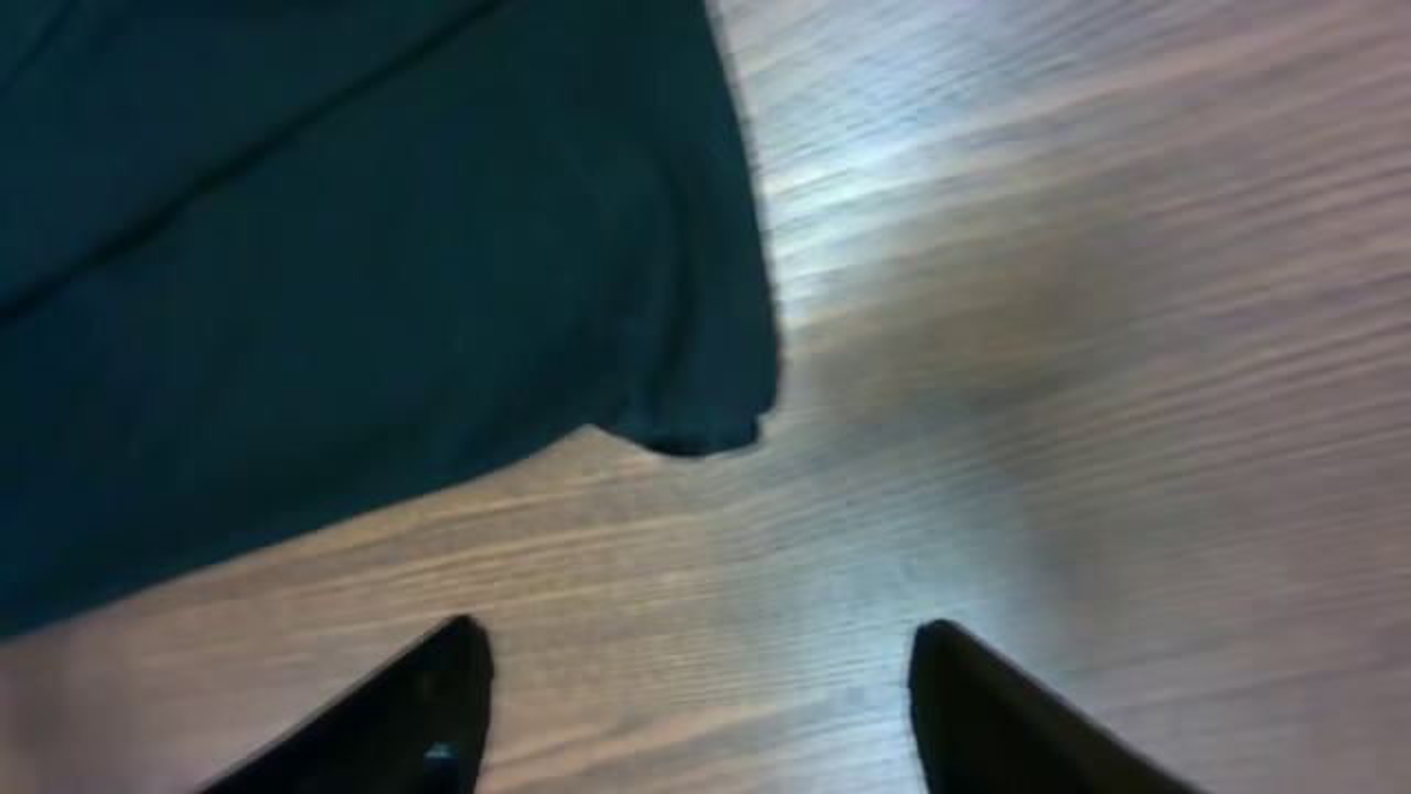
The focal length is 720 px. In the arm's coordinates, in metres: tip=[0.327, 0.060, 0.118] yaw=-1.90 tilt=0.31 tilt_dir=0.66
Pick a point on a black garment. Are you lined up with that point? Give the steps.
Black garment: pixel (380, 239)
Going straight down, the gripper lands at: (812, 403)
Offset right in the picture ≈ -0.146 m
Offset up in the picture ≈ 0.046 m
Picture right, in the arm's axes = (cos(yaw), sin(yaw)) = (cos(-1.90), sin(-1.90)) = (-0.323, -0.946)
Picture up, in the arm's axes = (-sin(yaw), cos(yaw)) = (0.946, -0.323)
Move = offset right × picture right + offset up × picture up = -0.146 × (-0.323, -0.946) + 0.046 × (0.946, -0.323) = (0.091, 0.123) m
Target = tip + move = (0.327, 0.060) + (0.091, 0.123) = (0.418, 0.183) m
Distance to move = √(0.091² + 0.123²) = 0.153 m
Lined up (within 0.02 m)? 0.153 ≥ 0.02, so no
